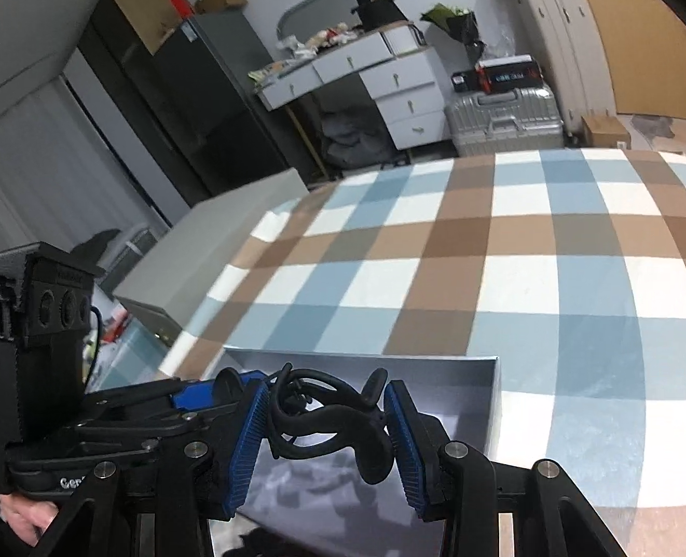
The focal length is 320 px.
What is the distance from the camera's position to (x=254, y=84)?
165.1 cm

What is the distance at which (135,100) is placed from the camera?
74.38 inches

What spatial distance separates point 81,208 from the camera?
2.327 m

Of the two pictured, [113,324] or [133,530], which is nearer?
[133,530]

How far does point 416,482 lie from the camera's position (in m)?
0.067

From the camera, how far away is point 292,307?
325 mm

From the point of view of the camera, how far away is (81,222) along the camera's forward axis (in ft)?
7.669

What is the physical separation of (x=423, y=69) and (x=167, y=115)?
185.0cm

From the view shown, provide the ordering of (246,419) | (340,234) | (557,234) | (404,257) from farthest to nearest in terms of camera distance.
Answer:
(340,234), (404,257), (557,234), (246,419)

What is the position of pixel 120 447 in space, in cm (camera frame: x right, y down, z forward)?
(-8.8, 6.5, 9.1)

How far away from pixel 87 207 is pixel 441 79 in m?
3.190

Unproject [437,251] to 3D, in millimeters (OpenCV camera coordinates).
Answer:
(89, -26, 292)

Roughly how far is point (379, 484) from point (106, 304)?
123.6 centimetres

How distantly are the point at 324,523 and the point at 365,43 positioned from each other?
63.45 inches

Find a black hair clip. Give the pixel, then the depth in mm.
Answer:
(329,423), 90 mm

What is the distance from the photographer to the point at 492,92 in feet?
3.190

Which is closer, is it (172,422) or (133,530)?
(133,530)

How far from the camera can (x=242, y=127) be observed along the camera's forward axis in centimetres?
176.4
